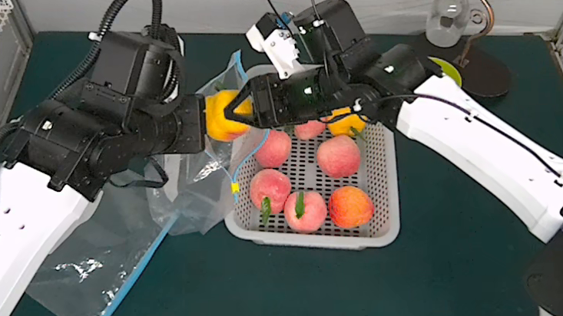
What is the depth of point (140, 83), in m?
0.527
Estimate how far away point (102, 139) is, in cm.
46.1
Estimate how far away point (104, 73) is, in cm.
51.5
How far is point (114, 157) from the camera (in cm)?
48.4
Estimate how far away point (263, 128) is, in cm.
69.9
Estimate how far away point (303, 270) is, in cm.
90.5
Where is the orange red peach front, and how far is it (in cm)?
(350, 207), 90.3 cm
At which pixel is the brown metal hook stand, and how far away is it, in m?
(482, 74), 1.141 m
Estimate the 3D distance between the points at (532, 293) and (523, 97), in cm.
67.5
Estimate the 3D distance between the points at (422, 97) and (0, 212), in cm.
39.0
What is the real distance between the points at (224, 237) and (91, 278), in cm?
22.1
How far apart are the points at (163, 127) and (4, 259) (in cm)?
20.4
